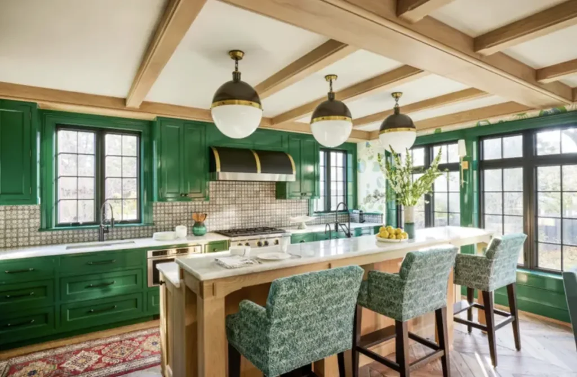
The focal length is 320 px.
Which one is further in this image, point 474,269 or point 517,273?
point 517,273

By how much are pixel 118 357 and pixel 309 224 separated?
3.38 m

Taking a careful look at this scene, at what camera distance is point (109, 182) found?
411cm

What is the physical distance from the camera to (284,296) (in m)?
1.47

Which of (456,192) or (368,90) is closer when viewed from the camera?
(368,90)

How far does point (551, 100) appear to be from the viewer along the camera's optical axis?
3.18 metres

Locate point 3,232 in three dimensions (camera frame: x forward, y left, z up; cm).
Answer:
(345, 302, -46)

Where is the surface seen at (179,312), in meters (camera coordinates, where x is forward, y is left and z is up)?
(2.06, 0.69, -0.79)

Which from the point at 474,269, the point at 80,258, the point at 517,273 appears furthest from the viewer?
the point at 517,273

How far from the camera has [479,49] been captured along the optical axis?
83.6 inches

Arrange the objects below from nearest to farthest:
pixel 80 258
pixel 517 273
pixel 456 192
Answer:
pixel 80 258 → pixel 517 273 → pixel 456 192

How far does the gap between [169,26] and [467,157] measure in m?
4.13

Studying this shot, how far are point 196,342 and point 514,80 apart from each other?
3.01m

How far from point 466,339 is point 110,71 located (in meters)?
4.13

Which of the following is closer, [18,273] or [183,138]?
[18,273]

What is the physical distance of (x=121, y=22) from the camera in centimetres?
194

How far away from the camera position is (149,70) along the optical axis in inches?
98.2

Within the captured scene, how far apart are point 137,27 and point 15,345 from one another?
320 cm

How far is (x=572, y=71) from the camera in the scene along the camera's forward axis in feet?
8.23

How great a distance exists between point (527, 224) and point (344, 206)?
2809mm

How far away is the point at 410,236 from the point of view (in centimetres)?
303

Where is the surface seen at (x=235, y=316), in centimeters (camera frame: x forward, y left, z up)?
(178, 29, -70)

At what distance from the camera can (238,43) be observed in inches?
87.2
